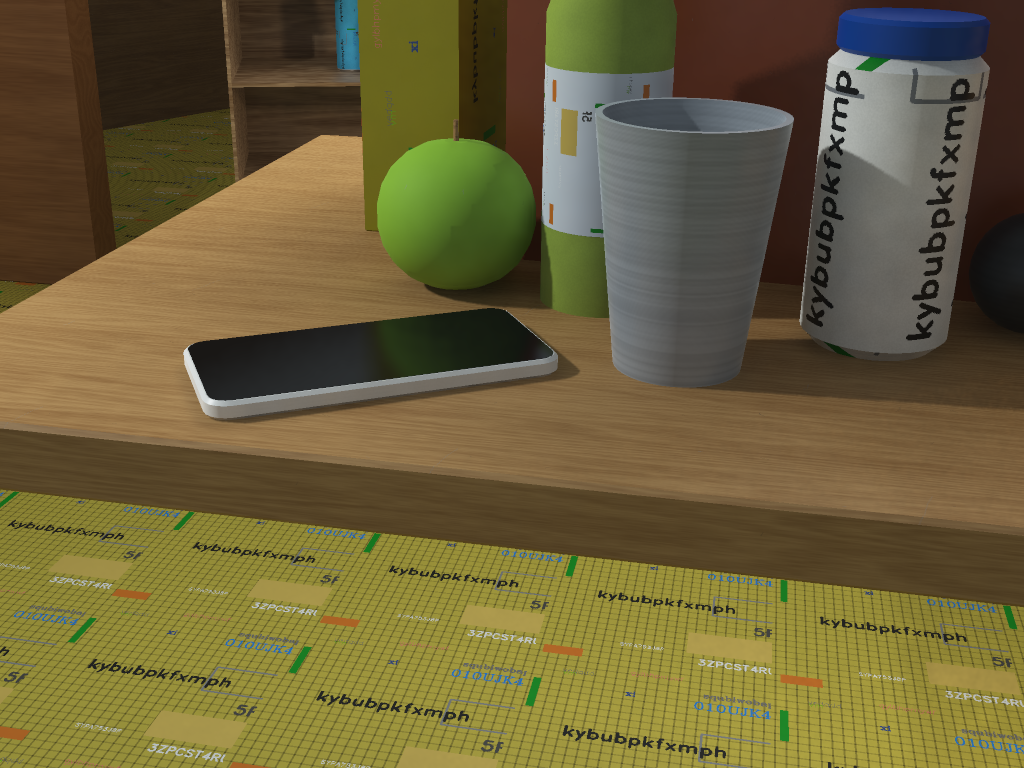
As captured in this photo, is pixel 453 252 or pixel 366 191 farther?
pixel 366 191

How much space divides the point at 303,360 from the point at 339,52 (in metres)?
1.737

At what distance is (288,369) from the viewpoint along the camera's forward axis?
500mm

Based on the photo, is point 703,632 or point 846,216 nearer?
point 846,216

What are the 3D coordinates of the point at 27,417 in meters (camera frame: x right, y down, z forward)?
(-0.187, 0.013, 0.473)

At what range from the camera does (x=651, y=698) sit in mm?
1389

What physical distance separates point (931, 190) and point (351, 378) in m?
0.251

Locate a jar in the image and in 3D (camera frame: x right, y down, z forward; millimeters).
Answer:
[893, 180], at (157, -84, 504)

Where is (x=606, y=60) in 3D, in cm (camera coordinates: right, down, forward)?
(4.2, -14.3, 54.2)

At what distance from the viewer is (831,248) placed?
1.739 feet

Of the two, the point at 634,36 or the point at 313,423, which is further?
the point at 634,36

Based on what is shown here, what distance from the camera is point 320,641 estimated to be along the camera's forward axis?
4.866 ft

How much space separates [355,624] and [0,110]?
5.429 feet

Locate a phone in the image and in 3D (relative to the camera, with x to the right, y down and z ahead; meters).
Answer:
[363, 362], at (-0.062, -0.009, 0.508)

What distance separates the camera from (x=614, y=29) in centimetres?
53.6

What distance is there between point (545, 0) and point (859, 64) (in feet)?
0.607

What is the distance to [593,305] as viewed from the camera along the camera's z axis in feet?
1.922

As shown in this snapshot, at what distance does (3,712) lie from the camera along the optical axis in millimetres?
1351

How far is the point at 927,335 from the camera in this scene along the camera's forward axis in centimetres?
53.3
